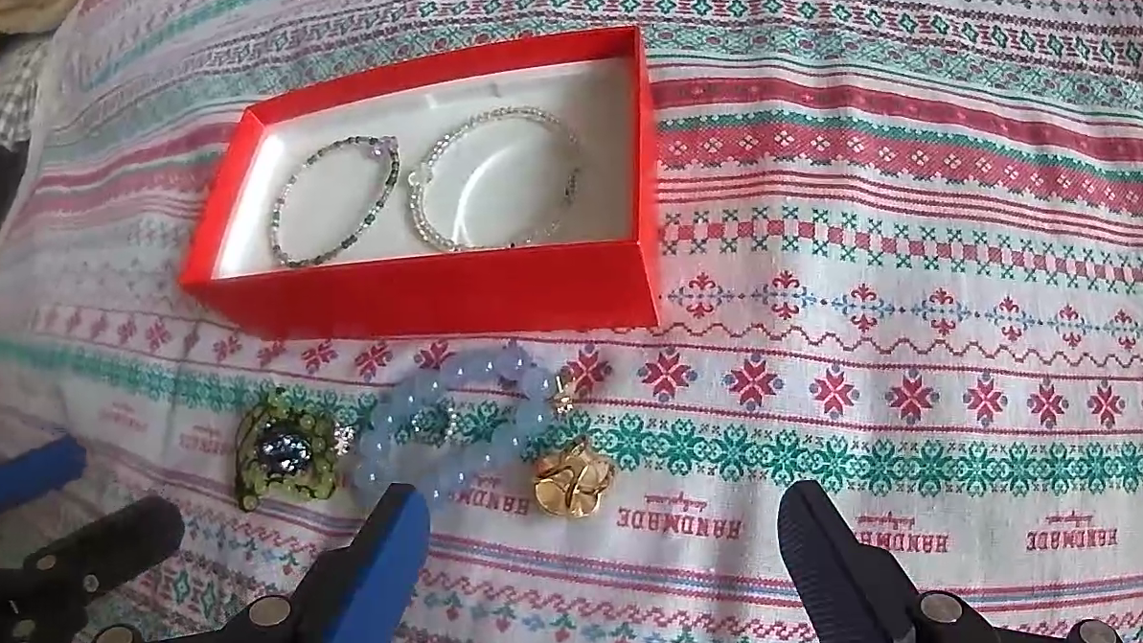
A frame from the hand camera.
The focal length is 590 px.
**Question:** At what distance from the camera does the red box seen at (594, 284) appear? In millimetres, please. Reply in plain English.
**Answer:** From the viewpoint of this photo, the red box seen at (594, 284) is 178 millimetres away.

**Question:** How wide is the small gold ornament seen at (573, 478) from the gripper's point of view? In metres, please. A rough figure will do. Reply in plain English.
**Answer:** Edge to edge, the small gold ornament seen at (573, 478) spans 0.02 metres.

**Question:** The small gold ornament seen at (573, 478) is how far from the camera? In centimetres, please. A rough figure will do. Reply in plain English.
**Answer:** The small gold ornament seen at (573, 478) is at a depth of 19 centimetres.

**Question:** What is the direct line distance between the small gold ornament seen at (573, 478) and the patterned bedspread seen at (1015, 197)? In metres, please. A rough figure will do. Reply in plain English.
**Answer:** From the small gold ornament seen at (573, 478) to the patterned bedspread seen at (1015, 197) it is 0.21 metres.

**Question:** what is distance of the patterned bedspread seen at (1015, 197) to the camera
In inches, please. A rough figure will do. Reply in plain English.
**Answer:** The z-distance from the camera to the patterned bedspread seen at (1015, 197) is 8 inches.

